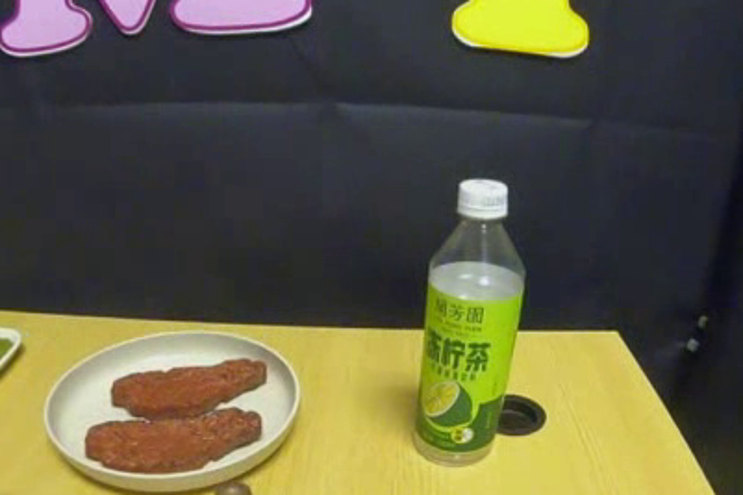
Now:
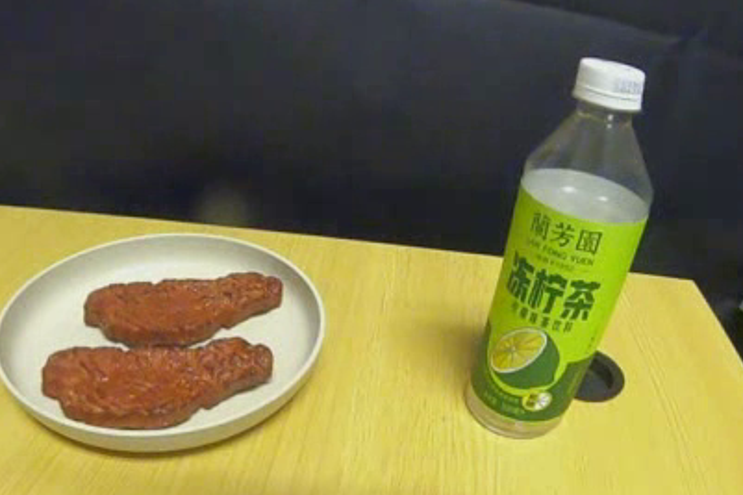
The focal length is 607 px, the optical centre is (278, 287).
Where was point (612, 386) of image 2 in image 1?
[536, 421]
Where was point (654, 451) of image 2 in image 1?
[573, 469]
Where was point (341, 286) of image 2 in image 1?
[313, 364]
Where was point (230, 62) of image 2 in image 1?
[211, 182]
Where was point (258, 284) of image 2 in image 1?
[247, 367]
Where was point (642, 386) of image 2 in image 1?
[562, 419]
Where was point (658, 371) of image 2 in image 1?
[578, 407]
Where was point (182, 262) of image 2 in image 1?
[185, 353]
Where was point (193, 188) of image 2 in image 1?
[188, 291]
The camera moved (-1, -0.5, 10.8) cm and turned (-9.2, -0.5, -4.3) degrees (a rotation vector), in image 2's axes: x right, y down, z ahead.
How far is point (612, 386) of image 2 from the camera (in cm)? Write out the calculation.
In image 1: (536, 421)
Lens distortion: too large to triangulate
Depth by eye ≈ 32.1 cm
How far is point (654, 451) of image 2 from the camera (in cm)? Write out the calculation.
In image 1: (573, 469)
Lens distortion: too large to triangulate
Depth by eye ≈ 27.7 cm
